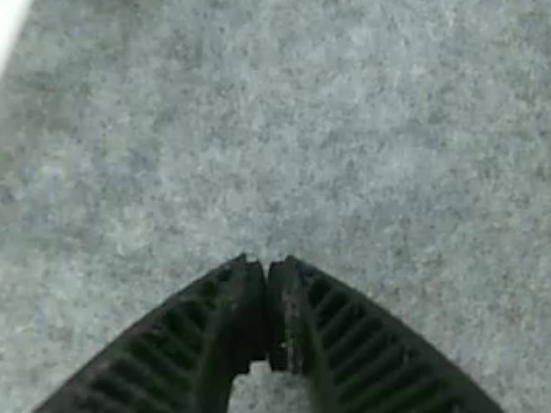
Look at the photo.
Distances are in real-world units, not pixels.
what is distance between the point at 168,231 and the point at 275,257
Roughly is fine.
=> approximately 20 mm
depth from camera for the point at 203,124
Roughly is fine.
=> approximately 136 mm
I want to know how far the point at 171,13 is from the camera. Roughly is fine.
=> approximately 136 mm
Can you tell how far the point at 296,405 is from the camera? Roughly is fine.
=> approximately 139 mm
